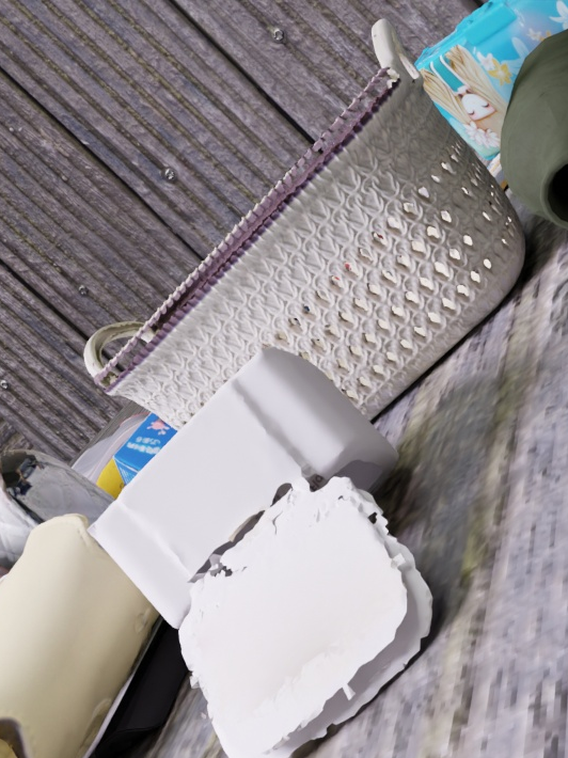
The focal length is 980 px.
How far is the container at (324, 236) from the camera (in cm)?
55.9
